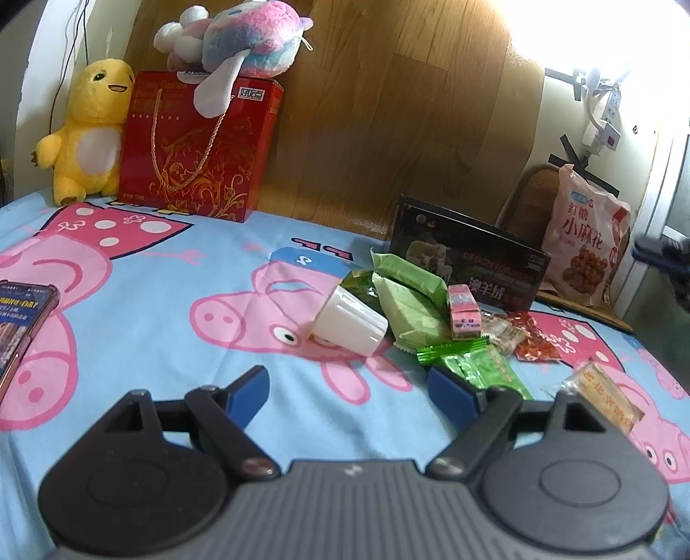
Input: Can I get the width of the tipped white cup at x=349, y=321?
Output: 4.5 cm.
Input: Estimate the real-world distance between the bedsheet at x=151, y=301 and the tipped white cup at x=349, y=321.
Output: 14.5 cm.
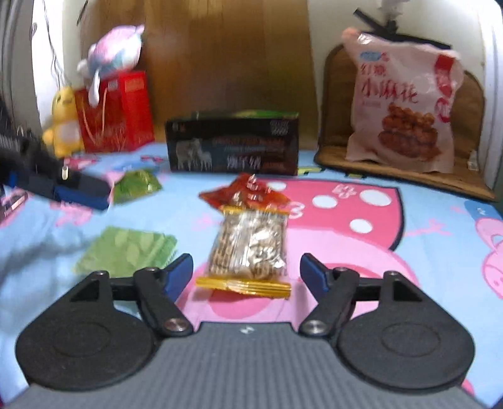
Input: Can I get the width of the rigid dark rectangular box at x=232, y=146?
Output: 8.0 cm.
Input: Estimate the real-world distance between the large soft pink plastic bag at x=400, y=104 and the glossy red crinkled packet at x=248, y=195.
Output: 26.5 cm.
